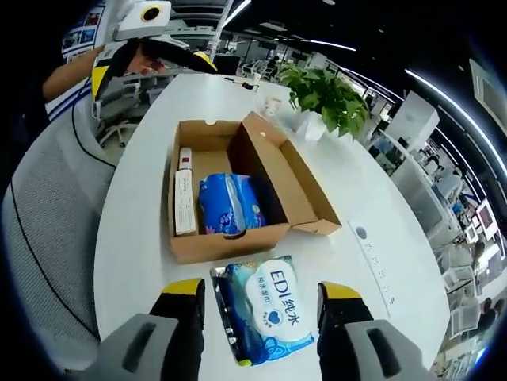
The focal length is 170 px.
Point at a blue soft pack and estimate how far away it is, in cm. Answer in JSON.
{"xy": [231, 210], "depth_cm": 23.9}
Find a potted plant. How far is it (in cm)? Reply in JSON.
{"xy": [331, 106], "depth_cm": 48.2}
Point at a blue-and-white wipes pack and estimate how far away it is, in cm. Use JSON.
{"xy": [268, 313], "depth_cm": 15.9}
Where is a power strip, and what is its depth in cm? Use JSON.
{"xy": [374, 257], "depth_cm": 34.9}
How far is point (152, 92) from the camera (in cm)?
152.5
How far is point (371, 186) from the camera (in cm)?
58.0
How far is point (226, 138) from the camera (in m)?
0.392
